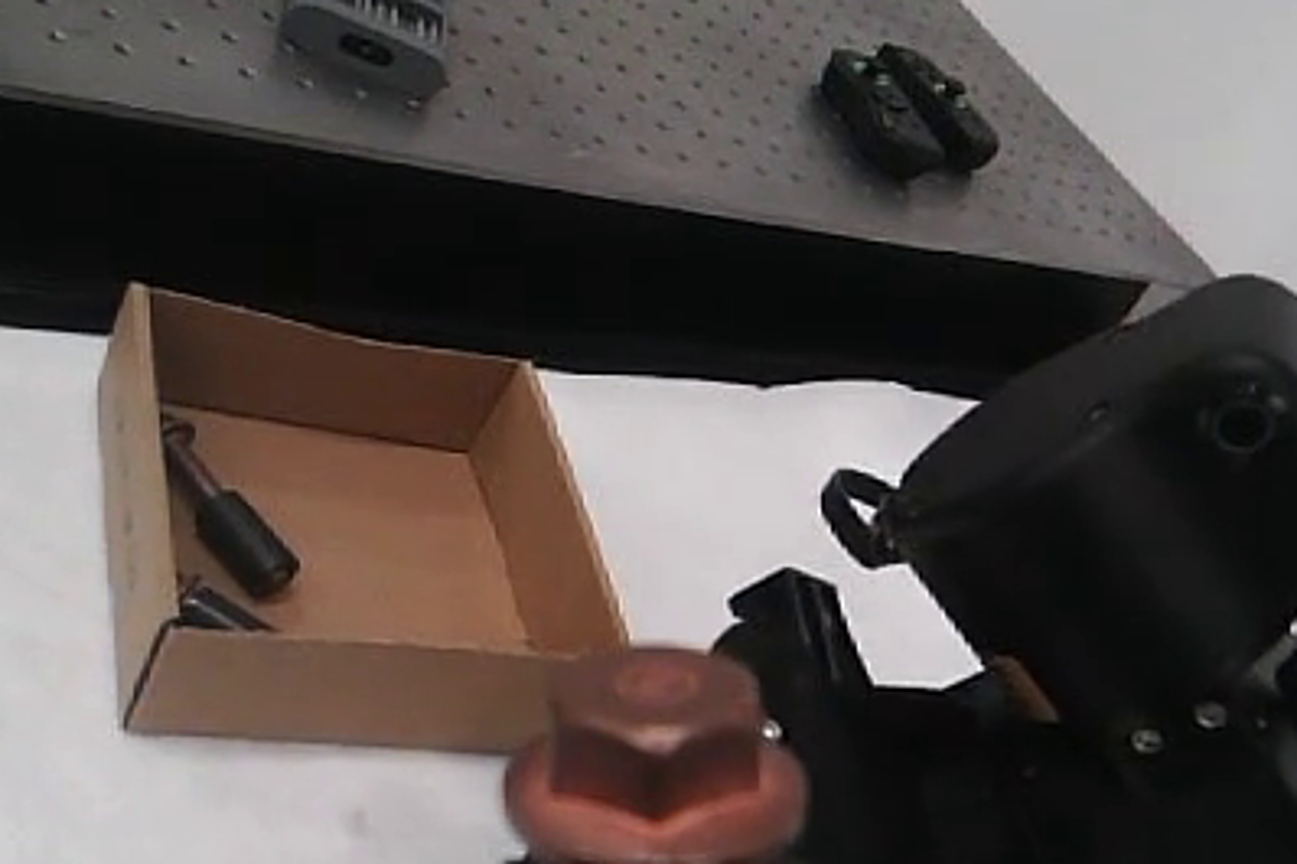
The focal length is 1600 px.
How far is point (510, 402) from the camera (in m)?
0.600
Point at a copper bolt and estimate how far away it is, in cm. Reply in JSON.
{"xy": [653, 767], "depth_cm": 10.0}
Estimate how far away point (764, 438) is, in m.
0.736
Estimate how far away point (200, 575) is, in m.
0.514
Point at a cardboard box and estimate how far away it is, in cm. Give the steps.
Location: (340, 686)
Endpoints: (105, 510), (593, 537)
Size in pixels = sqrt((593 - 105)**2 + (537 - 510)**2) = 489 px
True size ~ 15.6 cm
Depth = focal length * true size / size in pixels = 1600 * 15.6 / 489 = 51.0 cm
